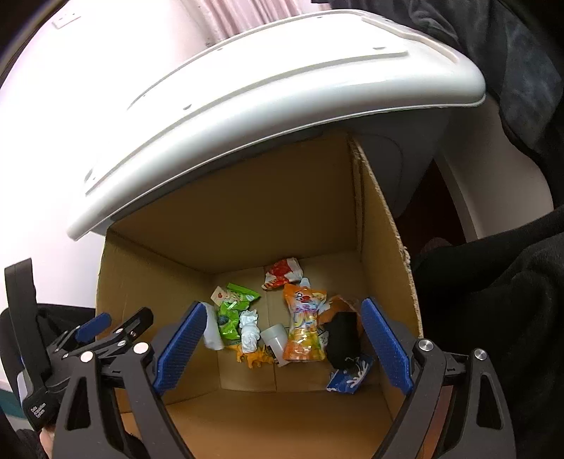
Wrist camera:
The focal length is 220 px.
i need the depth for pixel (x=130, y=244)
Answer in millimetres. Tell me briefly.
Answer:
In camera coordinates, pixel (x=130, y=244) has a depth of 284 mm.
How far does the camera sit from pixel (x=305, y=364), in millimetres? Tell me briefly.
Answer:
In this image, the depth of pixel (x=305, y=364) is roughly 362 mm.
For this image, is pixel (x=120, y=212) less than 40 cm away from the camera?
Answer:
Yes.
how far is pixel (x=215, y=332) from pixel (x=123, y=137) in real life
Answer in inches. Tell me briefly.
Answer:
Going straight from pixel (x=123, y=137) to pixel (x=215, y=332) covers 16.1 in.
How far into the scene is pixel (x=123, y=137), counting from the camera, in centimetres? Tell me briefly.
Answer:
The camera sees pixel (x=123, y=137) at a depth of 27.8 cm.
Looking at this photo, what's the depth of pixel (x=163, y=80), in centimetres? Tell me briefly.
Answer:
Pixel (x=163, y=80) is at a depth of 38.0 cm.
